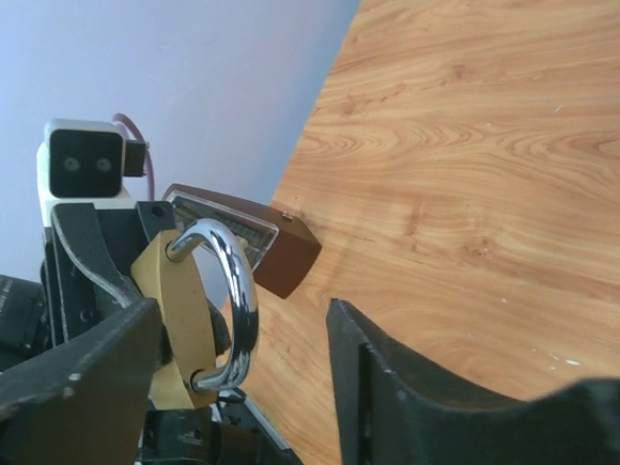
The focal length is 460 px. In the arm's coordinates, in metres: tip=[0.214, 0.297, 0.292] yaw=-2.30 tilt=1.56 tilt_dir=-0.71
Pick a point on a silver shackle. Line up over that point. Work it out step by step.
Silver shackle: pixel (221, 378)
Going straight down, the gripper lands at: (614, 453)
Gap right in the picture ≈ -0.022 m
Gap up in the picture ≈ -0.014 m, ignoring height (the point only appears above the landing spot because of the viewpoint)
Picture right, in the arm's axes = (cos(yaw), sin(yaw)) = (cos(-2.30), sin(-2.30)) = (-0.666, -0.746)
Picture up, in the arm's axes = (-sin(yaw), cos(yaw)) = (0.746, -0.666)
Move = gap right · picture right + gap up · picture up = -0.022 · (-0.666, -0.746) + (-0.014) · (0.746, -0.666) = (0.004, 0.026) m
Goal = tip + move = (0.214, 0.297) + (0.004, 0.026) = (0.218, 0.323) m
Length of the move = √(0.004² + 0.026²) = 0.026 m
Lined up to begin with (within 0.02 m)? 0.026 ≥ 0.02, so no
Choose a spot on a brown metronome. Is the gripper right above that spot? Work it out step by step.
Brown metronome: pixel (281, 245)
Going straight down, the gripper lands at: (614, 453)
Gap right in the picture ≈ -0.240 m
Gap up in the picture ≈ 0.295 m
Picture right, in the arm's axes = (cos(yaw), sin(yaw)) = (cos(-2.30), sin(-2.30)) = (-0.666, -0.746)
Picture up, in the arm's axes = (-sin(yaw), cos(yaw)) = (0.746, -0.666)
Move = gap right · picture right + gap up · picture up = -0.240 · (-0.666, -0.746) + 0.295 · (0.746, -0.666) = (0.380, -0.017) m
Goal = tip + move = (0.214, 0.297) + (0.380, -0.017) = (0.594, 0.280) m
Length of the move = √(0.380² + (-0.017)²) = 0.380 m
Lined up (within 0.02 m)? 0.380 ≥ 0.02, so no
